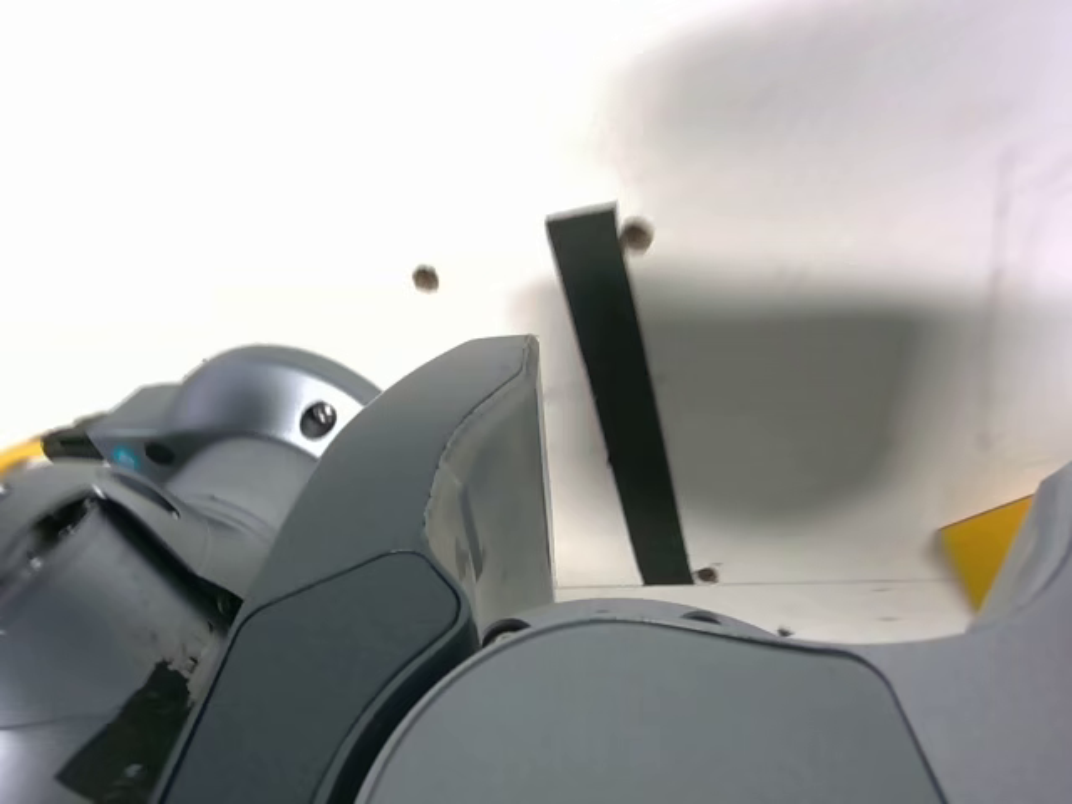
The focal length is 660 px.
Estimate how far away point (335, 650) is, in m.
0.065
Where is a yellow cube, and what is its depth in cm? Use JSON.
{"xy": [990, 543], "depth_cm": 20.8}
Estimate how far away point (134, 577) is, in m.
0.153
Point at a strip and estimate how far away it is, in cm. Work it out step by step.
Pixel: (618, 401)
Edges: (596, 405), (653, 393)
Apparent size = √((653 - 596)² + (405 - 393)²) = 58 px
Physical size ≈ 1.9 cm
Distance from the camera = focal length · physical size / apparent size = 660 · 1.9 / 58 = 21.6 cm
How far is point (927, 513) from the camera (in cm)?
21.1
